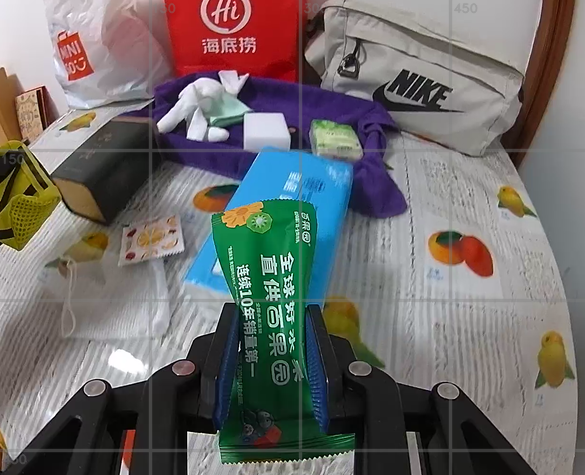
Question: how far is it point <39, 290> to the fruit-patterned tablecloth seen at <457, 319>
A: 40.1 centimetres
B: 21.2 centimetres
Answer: A

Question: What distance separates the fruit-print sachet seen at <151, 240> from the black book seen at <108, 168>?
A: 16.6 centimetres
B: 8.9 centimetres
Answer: B

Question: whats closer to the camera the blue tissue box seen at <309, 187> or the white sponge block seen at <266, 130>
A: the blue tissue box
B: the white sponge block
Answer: A

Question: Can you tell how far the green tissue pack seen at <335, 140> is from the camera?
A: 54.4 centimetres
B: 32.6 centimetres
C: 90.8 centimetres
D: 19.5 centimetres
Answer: B

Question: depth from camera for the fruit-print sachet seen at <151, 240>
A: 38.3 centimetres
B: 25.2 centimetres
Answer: B

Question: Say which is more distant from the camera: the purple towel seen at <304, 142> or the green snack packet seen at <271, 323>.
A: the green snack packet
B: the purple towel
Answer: B

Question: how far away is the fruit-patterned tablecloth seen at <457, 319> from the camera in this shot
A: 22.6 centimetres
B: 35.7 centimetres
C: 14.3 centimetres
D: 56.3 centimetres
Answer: A

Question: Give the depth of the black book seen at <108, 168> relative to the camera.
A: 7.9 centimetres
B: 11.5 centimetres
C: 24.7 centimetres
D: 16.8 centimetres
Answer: C

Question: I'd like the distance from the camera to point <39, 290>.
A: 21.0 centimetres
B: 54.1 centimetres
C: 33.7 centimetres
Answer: A

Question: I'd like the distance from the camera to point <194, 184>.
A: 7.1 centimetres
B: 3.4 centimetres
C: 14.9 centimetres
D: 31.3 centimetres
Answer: D

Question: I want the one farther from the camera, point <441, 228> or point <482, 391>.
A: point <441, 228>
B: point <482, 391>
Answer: A

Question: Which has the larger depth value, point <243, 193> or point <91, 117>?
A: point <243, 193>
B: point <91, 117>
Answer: B

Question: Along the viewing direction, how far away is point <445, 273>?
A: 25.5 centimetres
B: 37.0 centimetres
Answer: A

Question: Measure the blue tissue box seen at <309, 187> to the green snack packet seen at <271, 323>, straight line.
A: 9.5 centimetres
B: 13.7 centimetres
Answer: B

